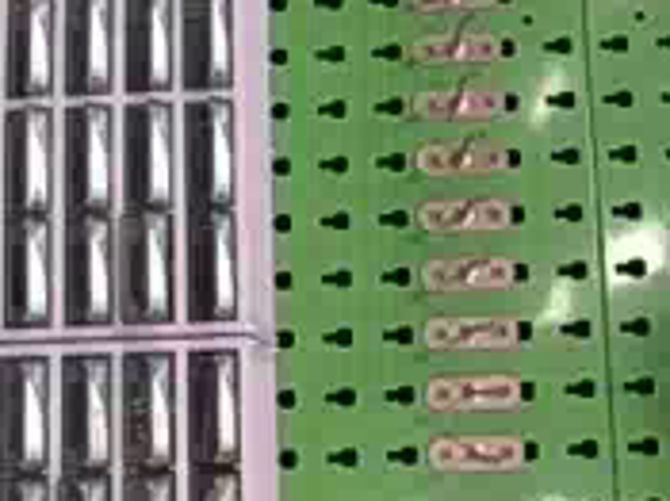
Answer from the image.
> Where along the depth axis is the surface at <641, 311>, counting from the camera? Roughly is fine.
69 cm
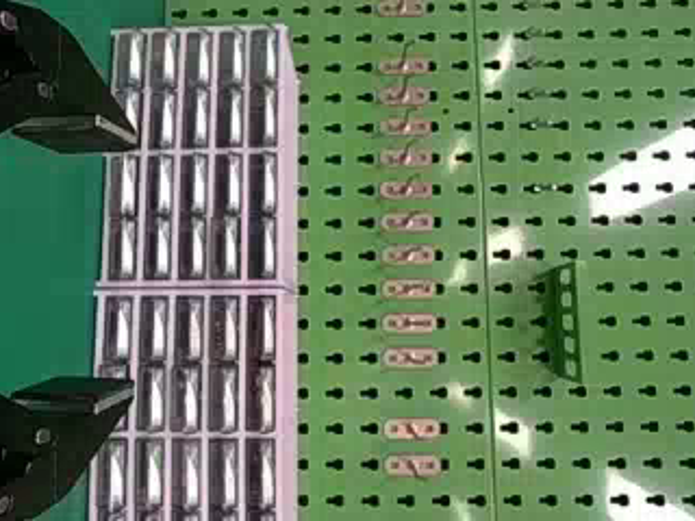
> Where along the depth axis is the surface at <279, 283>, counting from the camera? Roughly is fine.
54 cm
